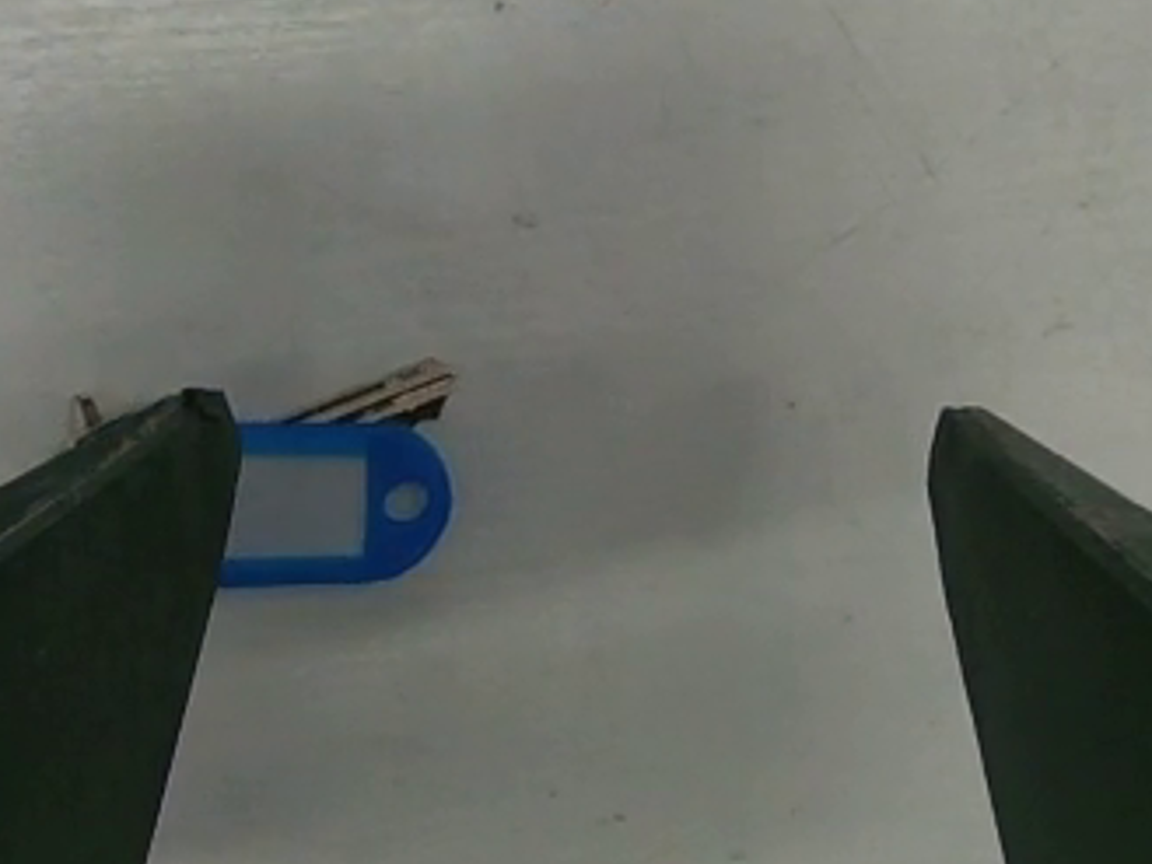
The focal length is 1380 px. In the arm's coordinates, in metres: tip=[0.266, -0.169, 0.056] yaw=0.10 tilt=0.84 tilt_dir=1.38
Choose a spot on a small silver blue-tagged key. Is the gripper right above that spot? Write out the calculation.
Small silver blue-tagged key: pixel (341, 487)
Spot straight below the gripper: (495, 373)
Offset right in the image ~ -0.021 m
Offset up in the image ~ -0.015 m
Image right, in the arm's axes = (cos(yaw), sin(yaw)) = (cos(0.10), sin(0.10)) = (0.995, 0.100)
Image up, in the arm's axes = (-sin(yaw), cos(yaw)) = (-0.100, 0.995)
Move = offset right * image right + offset up * image up = -0.021 * (0.995, 0.100) + (-0.015) * (-0.100, 0.995) = (-0.019, -0.017) m
New position = tip + move = (0.266, -0.169) + (-0.019, -0.017) = (0.247, -0.186) m
Distance to move = sqrt((-0.019)**2 + (-0.017)**2) = 0.025 m
Lined up (within 0.02 m)? 0.025 >= 0.02, so no
